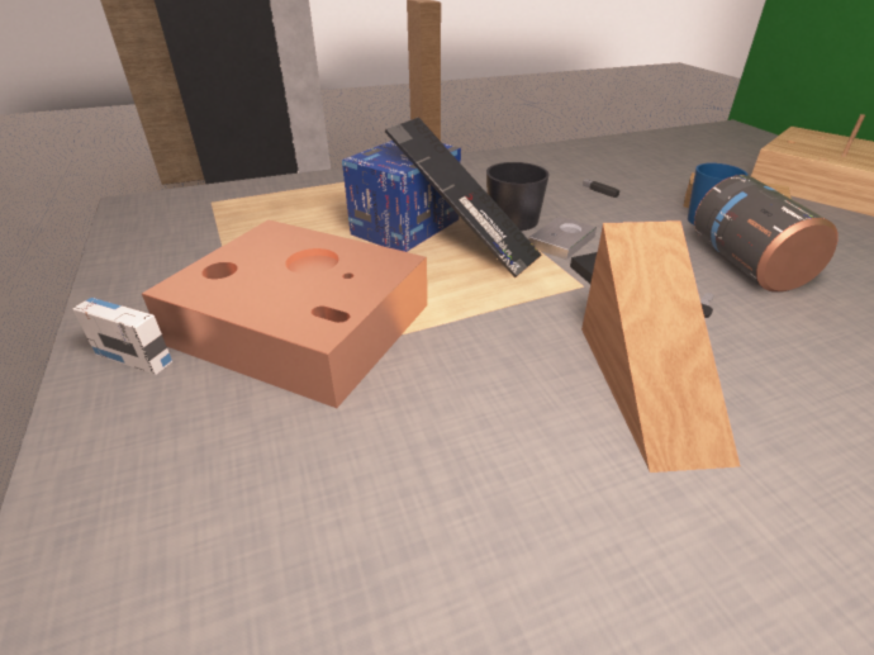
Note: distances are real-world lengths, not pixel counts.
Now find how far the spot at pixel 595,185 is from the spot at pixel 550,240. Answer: 0.181 m.
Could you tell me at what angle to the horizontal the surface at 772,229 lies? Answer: 50°.
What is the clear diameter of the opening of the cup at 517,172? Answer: 0.063 m.
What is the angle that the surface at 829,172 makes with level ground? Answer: 90°.
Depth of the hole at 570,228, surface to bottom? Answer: 0.004 m.
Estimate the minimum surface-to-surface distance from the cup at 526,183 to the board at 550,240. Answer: 0.017 m.
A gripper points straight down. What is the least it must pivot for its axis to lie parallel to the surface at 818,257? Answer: 0°.
